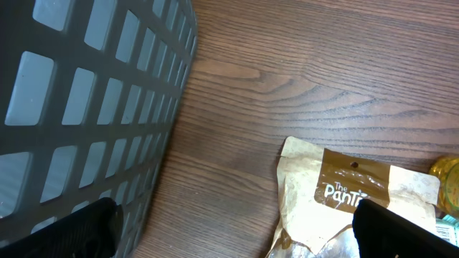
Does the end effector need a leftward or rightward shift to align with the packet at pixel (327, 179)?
right
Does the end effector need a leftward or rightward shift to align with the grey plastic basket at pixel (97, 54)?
left
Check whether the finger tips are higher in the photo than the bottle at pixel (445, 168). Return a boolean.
false
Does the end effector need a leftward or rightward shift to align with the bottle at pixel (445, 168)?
right
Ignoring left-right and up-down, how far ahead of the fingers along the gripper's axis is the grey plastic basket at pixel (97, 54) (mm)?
50 millimetres
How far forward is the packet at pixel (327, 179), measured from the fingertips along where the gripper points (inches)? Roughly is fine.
5 inches
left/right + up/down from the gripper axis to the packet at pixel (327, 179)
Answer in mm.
101 millimetres to the right and 80 millimetres down
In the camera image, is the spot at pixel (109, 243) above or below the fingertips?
below
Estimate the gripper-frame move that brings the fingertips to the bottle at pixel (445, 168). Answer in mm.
216 millimetres to the right, 63 millimetres down and 120 millimetres forward
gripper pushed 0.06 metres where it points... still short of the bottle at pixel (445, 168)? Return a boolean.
true
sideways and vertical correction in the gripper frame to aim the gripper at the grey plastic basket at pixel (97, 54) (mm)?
65 millimetres to the left and 55 millimetres up
